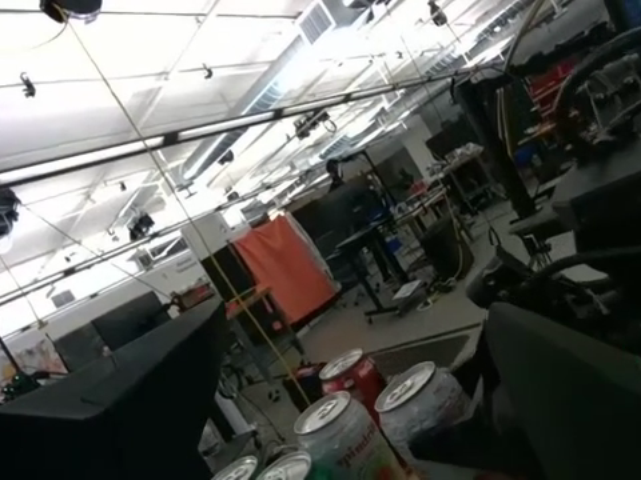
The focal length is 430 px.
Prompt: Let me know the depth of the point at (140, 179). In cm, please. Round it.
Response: 461 cm

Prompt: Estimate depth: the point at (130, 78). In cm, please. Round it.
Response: 332 cm

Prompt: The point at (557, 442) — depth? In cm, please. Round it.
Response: 8 cm

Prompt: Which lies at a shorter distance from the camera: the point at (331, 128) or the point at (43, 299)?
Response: the point at (43, 299)

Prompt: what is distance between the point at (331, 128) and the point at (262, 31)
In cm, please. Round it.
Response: 141 cm

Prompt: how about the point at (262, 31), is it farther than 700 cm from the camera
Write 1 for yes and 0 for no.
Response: 0

